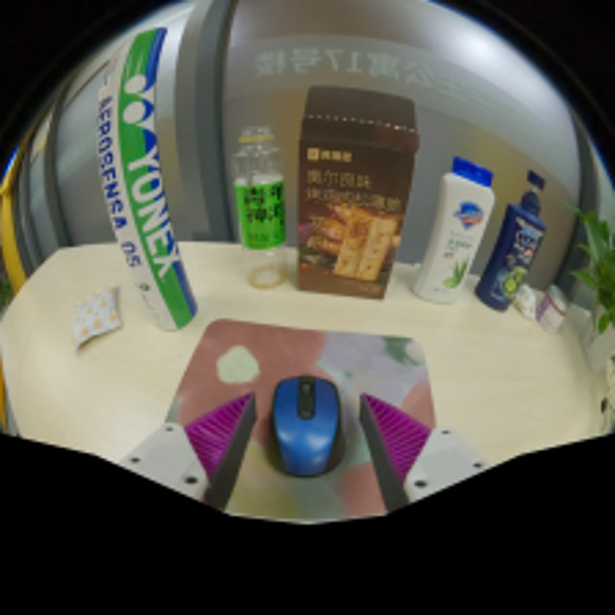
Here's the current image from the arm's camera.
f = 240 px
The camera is 20.7 cm above the table.
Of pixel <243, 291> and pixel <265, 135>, pixel <265, 135> is higher.
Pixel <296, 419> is 3.9 cm above the table.
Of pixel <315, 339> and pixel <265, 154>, pixel <315, 339> is lower.
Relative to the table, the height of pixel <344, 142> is 19.4 cm.
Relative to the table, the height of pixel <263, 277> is 2.2 cm.
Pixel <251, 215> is 10.8 cm above the table.
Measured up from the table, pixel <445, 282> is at 3.9 cm.
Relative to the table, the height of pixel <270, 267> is 3.5 cm.
